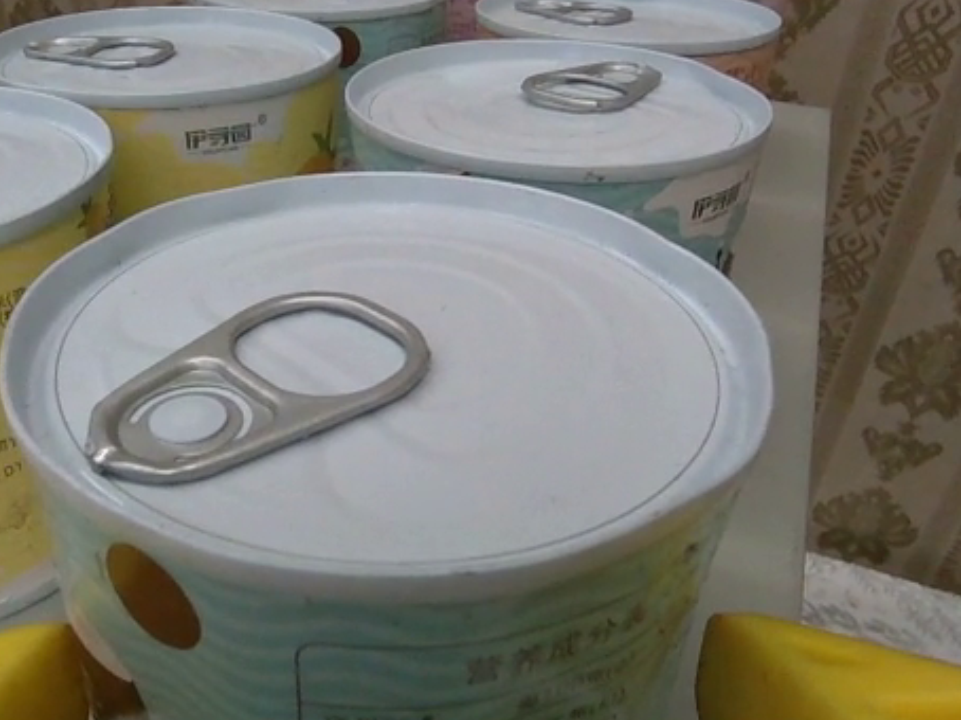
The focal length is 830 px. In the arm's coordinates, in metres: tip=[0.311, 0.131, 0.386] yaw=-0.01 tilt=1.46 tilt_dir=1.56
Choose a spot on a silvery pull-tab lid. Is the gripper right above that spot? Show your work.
Silvery pull-tab lid: at (195, 418)
Where the gripper would land: (393, 659)
Offset right in the image ≈ -0.017 m
Offset up in the image ≈ -0.005 m (as if seen from straight overhead; perspective puts the point's pixel above the landing spot)
Image right, in the arm's axes = (cos(yaw), sin(yaw)) = (cos(-0.01), sin(-0.01)) = (1.000, -0.010)
Image up, in the arm's axes = (-sin(yaw), cos(yaw)) = (0.010, 1.000)
Move = offset right × image right + offset up × image up = -0.017 × (1.000, -0.010) + (-0.005) × (0.010, 1.000) = (-0.017, -0.005) m
Goal = tip + move = (0.311, 0.131) + (-0.017, -0.005) = (0.294, 0.126) m
Length of the move = √((-0.017)² + (-0.005)²) = 0.018 m
Lined up (within 0.02 m)? 0.018 < 0.02, so yes
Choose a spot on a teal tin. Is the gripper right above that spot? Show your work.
Teal tin: at (388, 445)
Where the gripper would land: (393, 659)
Offset right in the image ≈ -0.001 m
Offset up in the image ≈ -0.008 m (as if seen from straight overhead; perspective puts the point's pixel above the landing spot)
Image right, in the arm's axes = (cos(yaw), sin(yaw)) = (cos(-0.01), sin(-0.01)) = (1.000, -0.010)
Image up, in the arm's axes = (-sin(yaw), cos(yaw)) = (0.010, 1.000)
Move = offset right × image right + offset up × image up = -0.001 × (1.000, -0.010) + (-0.008) × (0.010, 1.000) = (-0.001, -0.008) m
Goal = tip + move = (0.311, 0.131) + (-0.001, -0.008) = (0.310, 0.123) m
Length of the move = √((-0.001)² + (-0.008)²) = 0.008 m
Lined up (within 0.02 m)? 0.008 < 0.02, so yes
